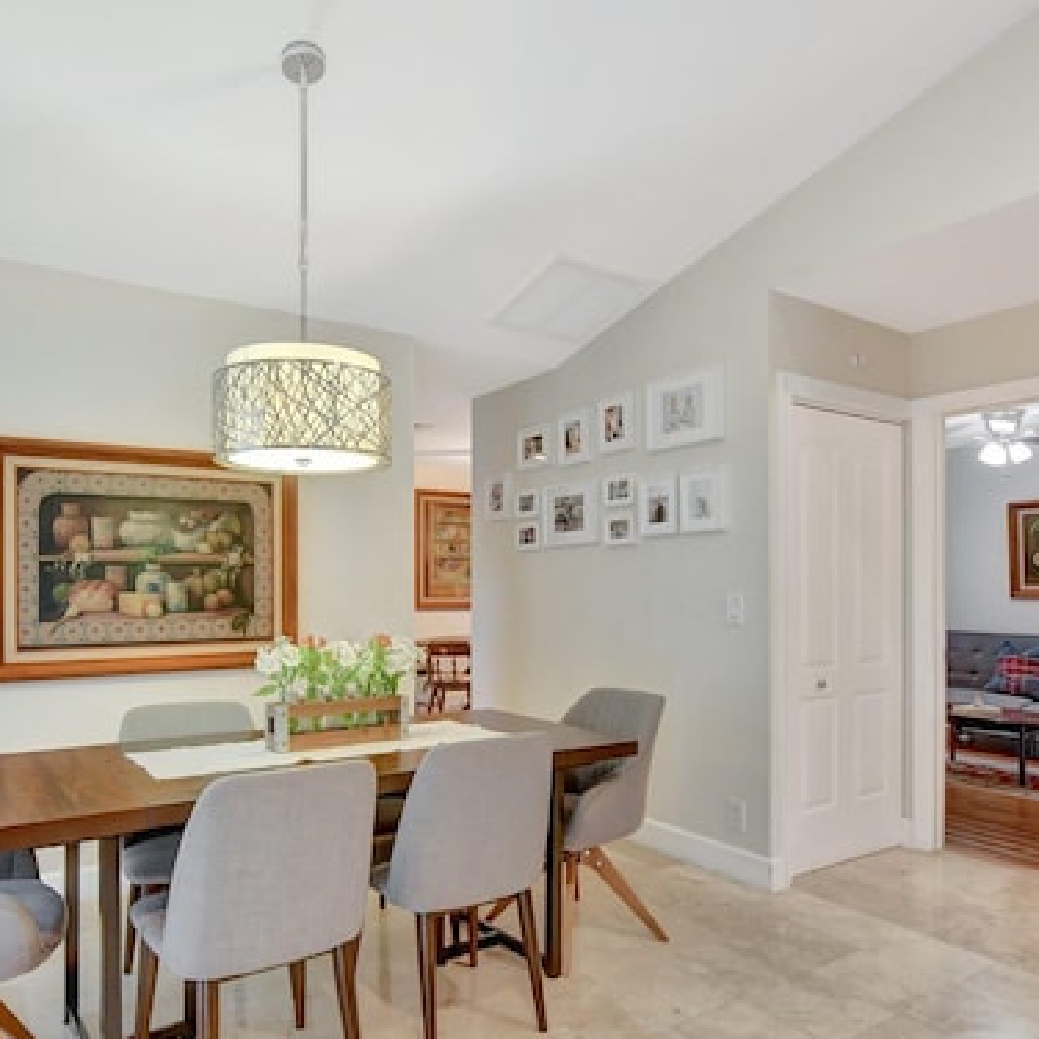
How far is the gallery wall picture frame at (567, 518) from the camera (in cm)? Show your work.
Opposite edges: (571, 484), (571, 545)
Physical span ≈ 33.4 cm
Apparent span = 545 - 484 = 61 px
Focal length ≈ 840 px
Distance = focal length × physical span / apparent span = 840 × 33.4 / 61 = 459.9 cm
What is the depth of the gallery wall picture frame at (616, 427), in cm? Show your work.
Opposite edges: (615, 397), (617, 451)
Physical span ≈ 27.2 cm
Apparent span = √((617 - 615)² + (451 - 397)²) = 54 px
Distance = focal length × physical span / apparent span = 840 × 27.2 / 54 = 423.1 cm
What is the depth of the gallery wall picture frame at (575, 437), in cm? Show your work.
Opposite edges: (575, 412), (574, 463)
Physical span ≈ 28.0 cm
Apparent span = √((575 - 574)² + (463 - 412)²) = 51 px
Distance = focal length × physical span / apparent span = 840 × 28.0 / 51 = 461.2 cm
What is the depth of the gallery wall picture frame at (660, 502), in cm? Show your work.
Opposite edges: (657, 477), (658, 536)
Physical span ≈ 28.2 cm
Apparent span = √((658 - 657)² + (536 - 477)²) = 59 px
Distance = focal length × physical span / apparent span = 840 × 28.2 / 59 = 401.5 cm
